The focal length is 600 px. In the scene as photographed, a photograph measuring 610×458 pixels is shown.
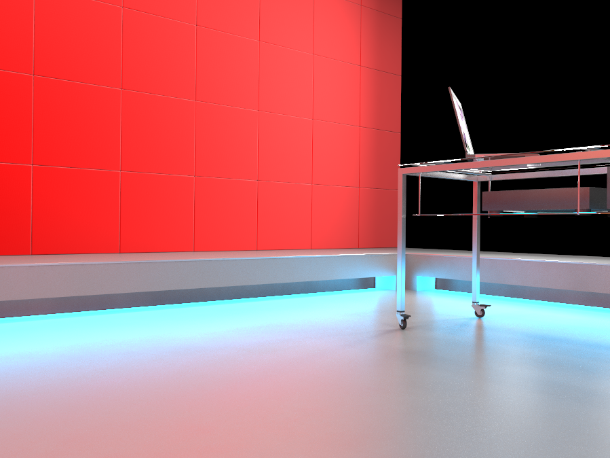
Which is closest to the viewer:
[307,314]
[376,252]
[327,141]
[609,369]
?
[609,369]

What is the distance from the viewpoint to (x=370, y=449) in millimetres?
1154

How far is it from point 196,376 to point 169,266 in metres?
1.40

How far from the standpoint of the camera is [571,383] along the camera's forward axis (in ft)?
5.40

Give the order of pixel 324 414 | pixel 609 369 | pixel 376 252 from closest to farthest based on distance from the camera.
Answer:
pixel 324 414 < pixel 609 369 < pixel 376 252

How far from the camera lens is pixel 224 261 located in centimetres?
323

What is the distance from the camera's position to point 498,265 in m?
3.55

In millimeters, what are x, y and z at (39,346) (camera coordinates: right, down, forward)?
(-921, 407, 2121)

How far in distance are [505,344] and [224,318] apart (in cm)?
125

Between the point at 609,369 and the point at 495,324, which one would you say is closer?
the point at 609,369

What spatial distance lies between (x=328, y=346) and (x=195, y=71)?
2493mm

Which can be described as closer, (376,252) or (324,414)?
(324,414)

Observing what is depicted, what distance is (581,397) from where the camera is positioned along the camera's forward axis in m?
1.51

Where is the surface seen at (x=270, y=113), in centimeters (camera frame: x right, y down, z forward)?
(-25, -84, 438)

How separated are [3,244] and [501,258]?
2802mm

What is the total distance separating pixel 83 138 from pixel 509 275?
262cm

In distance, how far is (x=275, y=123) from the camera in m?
4.40

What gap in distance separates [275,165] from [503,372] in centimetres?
290

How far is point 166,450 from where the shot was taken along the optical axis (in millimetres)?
1147

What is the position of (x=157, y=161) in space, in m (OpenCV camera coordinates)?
(-0.94, -0.43, 3.84)

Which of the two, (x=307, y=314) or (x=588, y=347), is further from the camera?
(x=307, y=314)

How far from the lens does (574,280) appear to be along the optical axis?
318cm

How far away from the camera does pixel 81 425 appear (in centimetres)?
129
